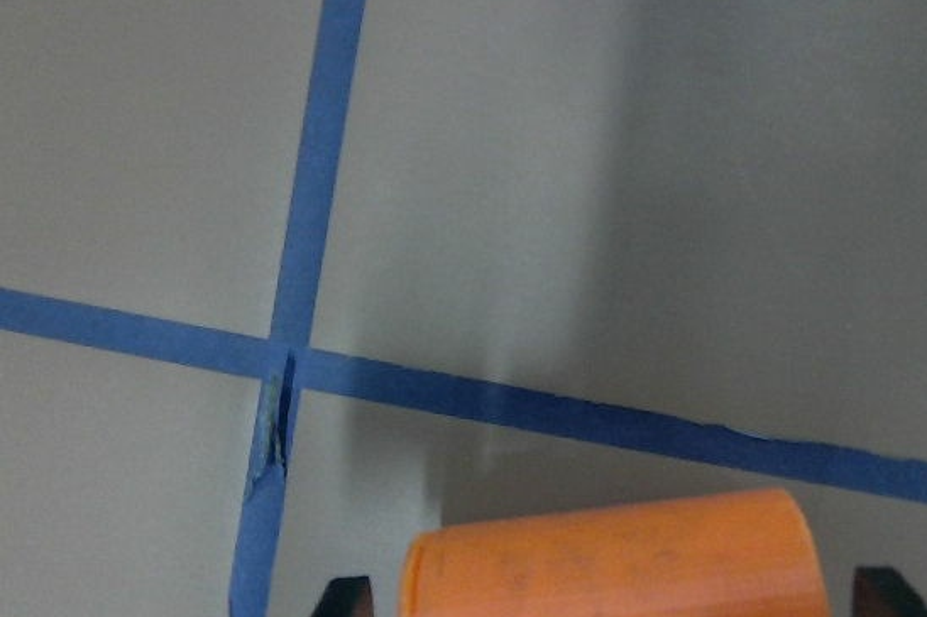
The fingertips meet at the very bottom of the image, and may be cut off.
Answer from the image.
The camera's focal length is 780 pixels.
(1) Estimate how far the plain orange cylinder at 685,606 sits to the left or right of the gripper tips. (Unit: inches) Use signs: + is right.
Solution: 0.5
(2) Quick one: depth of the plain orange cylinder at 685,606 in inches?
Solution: 5.6
